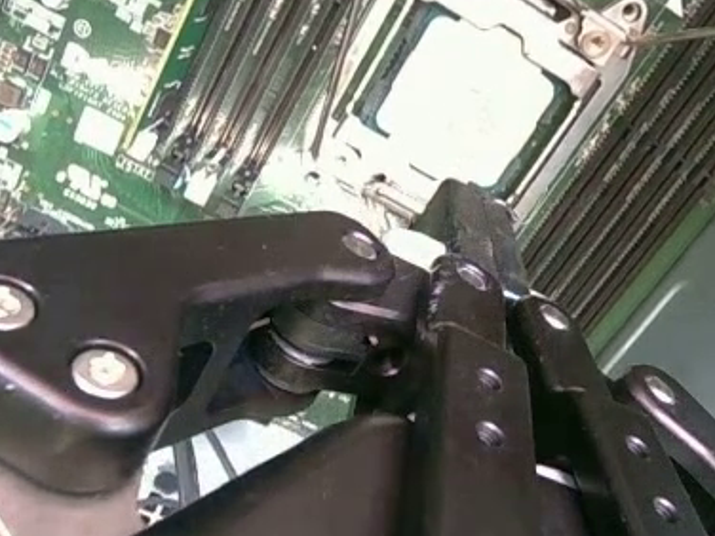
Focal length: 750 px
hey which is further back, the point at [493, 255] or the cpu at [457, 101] the cpu at [457, 101]
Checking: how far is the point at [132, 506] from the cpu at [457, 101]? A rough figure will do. 18 cm
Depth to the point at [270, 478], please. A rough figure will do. 7 cm
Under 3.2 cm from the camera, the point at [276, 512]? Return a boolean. false
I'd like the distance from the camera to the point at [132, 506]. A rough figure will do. 7 cm
